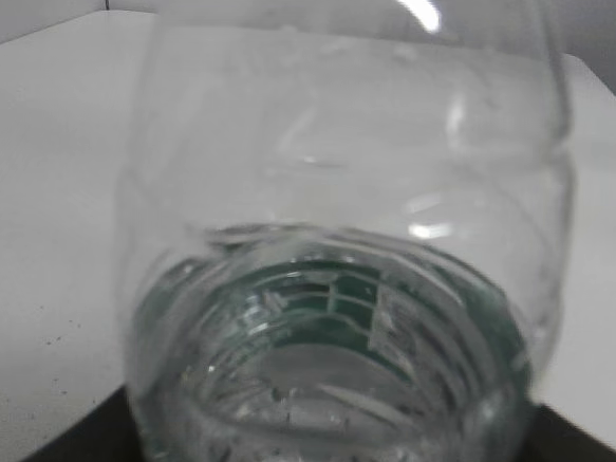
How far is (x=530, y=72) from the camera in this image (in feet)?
1.66

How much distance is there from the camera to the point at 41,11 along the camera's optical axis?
0.55 meters

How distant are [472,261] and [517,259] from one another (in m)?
0.02

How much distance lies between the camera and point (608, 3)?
54.3cm

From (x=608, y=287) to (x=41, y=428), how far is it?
237 mm

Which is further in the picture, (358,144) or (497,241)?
(358,144)

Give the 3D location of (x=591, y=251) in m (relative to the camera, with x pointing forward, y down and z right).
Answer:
(0.266, 0.010, 0.143)

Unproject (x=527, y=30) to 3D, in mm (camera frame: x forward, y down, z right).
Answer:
(561, -216, 237)

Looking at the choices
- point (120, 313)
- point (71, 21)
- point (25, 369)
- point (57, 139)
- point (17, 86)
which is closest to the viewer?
point (25, 369)

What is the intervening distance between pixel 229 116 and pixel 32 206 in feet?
0.52

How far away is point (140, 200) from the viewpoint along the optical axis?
0.28m

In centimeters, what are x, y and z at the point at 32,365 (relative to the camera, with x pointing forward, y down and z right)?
(18.4, 4.7, -9.7)

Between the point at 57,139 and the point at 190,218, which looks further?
the point at 57,139

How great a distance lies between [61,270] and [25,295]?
0.02m

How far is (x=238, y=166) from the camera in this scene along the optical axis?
321mm

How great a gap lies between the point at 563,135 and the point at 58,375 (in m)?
0.36

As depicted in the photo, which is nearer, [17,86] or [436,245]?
[436,245]

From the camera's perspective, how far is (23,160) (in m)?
0.31

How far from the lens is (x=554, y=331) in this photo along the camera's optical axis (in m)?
0.22

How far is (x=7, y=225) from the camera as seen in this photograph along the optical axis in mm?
254

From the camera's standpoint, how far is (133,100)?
15.71 inches

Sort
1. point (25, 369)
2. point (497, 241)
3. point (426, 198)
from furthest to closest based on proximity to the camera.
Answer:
point (426, 198), point (497, 241), point (25, 369)

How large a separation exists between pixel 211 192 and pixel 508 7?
0.44 m
